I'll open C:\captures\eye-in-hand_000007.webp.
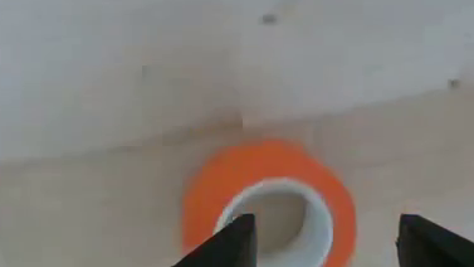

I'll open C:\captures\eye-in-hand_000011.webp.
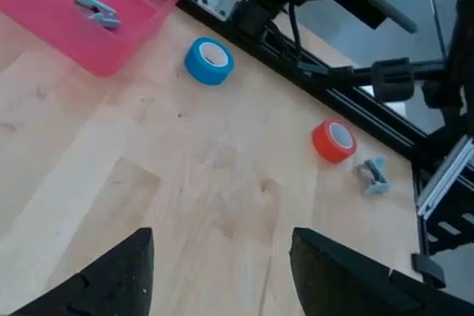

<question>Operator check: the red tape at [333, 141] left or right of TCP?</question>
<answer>right</answer>
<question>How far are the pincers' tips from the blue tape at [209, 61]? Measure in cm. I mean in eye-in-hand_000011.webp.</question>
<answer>37.7</answer>
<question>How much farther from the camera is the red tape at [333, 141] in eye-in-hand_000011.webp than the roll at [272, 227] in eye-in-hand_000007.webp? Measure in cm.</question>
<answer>31.8</answer>
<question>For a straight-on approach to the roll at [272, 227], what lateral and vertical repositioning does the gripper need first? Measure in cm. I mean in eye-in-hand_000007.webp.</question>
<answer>left: 1.6, down: 2.8</answer>
